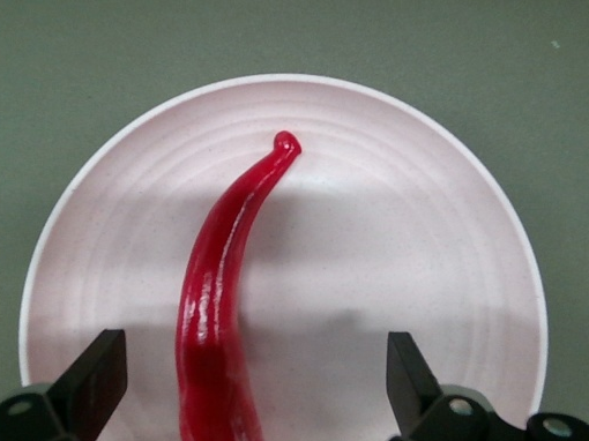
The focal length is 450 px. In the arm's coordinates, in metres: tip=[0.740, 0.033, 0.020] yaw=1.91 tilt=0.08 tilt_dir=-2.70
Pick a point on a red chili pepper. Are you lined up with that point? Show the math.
Red chili pepper: at (217, 408)
Spot straight below the gripper: (262, 320)
Error right in the picture ~ -0.015 m
Error up in the picture ~ -0.022 m
Picture right, in the arm's axes = (cos(yaw), sin(yaw)) = (cos(1.91), sin(1.91)) = (-0.333, 0.943)
Picture up, in the arm's axes = (-sin(yaw), cos(yaw)) = (-0.943, -0.333)
Move = error right * picture right + error up * picture up = -0.015 * (-0.333, 0.943) + (-0.022) * (-0.943, -0.333) = (0.026, -0.007) m
New position = tip + move = (0.740, 0.033) + (0.026, -0.007) = (0.766, 0.026) m
Distance to move = sqrt(0.026**2 + (-0.007)**2) = 0.027 m
Lined up (within 0.02 m)? 0.027 >= 0.02, so no
